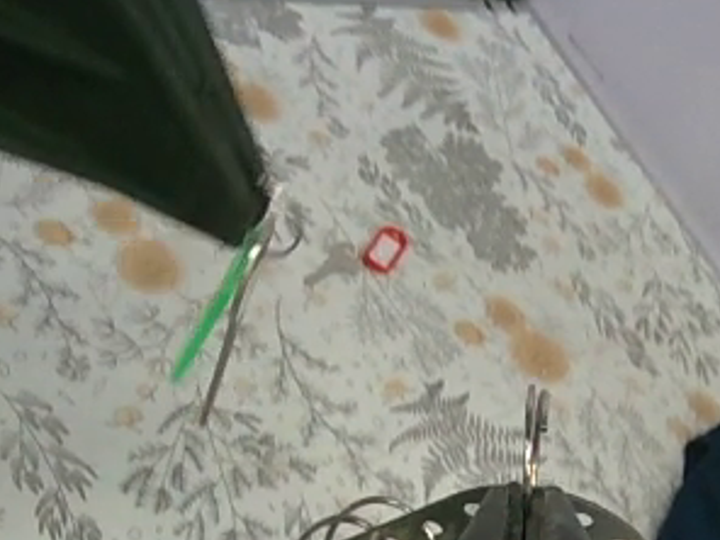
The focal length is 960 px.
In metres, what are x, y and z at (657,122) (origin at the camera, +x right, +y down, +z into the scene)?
(0.275, -0.138, 0.872)

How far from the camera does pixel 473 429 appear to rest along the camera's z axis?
1.978ft

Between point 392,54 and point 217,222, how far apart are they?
0.660 m

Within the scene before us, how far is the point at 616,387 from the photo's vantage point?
0.671 meters

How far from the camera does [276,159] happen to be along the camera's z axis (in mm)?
703

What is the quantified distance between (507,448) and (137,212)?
0.895 feet

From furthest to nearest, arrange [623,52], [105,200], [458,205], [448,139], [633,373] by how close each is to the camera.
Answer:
[623,52] → [448,139] → [458,205] → [633,373] → [105,200]

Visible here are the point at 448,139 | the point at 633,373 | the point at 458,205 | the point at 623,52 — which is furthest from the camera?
the point at 623,52

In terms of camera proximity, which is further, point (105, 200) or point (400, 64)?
point (400, 64)

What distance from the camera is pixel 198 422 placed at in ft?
1.788

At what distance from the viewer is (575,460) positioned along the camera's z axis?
0.613 m

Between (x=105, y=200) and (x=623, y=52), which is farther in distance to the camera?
(x=623, y=52)

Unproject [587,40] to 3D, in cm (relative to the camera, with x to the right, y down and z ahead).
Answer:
(22.2, -22.4, 93.7)

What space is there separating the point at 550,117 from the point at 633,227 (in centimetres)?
13.1

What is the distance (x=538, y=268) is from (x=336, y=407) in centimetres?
22.3

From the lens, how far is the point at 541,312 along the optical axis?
0.694 m

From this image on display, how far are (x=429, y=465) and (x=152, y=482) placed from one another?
0.529 feet

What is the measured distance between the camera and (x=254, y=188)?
0.202 m

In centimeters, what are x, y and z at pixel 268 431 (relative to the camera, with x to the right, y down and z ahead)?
(-5.1, 9.3, 55.4)

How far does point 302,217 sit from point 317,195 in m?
0.027

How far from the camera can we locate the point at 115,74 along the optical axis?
189 mm

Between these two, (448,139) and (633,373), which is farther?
(448,139)

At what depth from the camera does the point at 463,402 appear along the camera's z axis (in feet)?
2.017
